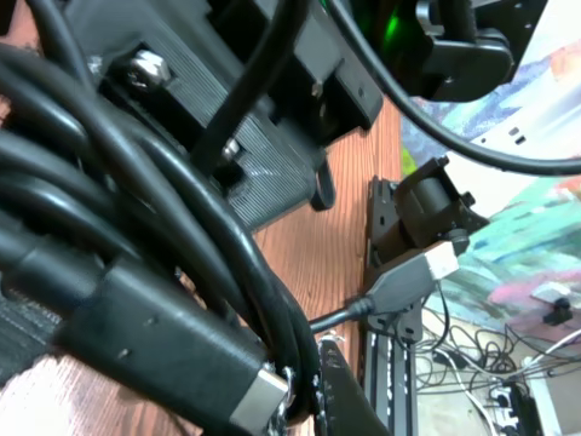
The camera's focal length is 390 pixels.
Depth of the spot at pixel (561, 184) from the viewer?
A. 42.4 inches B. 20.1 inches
A

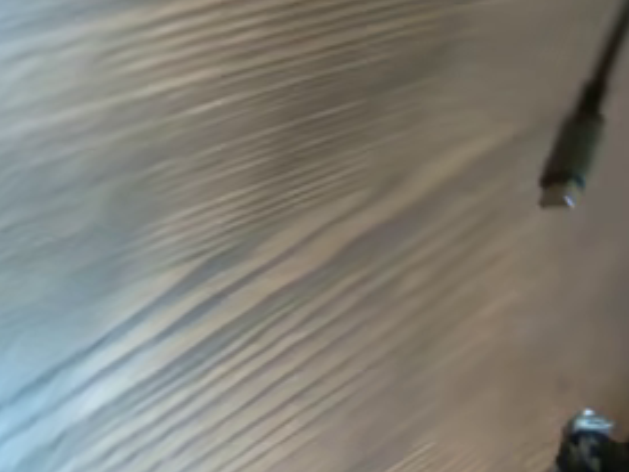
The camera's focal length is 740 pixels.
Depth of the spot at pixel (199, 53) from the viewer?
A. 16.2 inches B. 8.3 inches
B

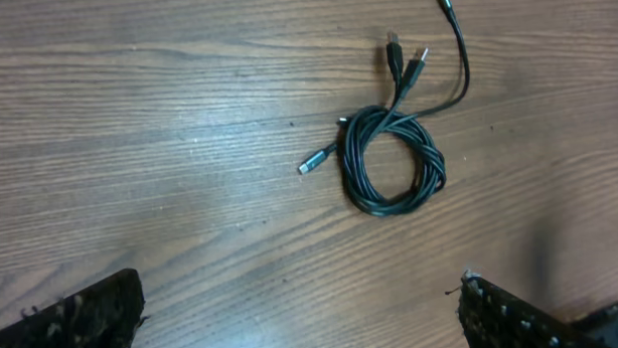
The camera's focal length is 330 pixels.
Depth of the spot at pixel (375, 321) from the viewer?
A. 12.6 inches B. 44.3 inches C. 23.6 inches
A

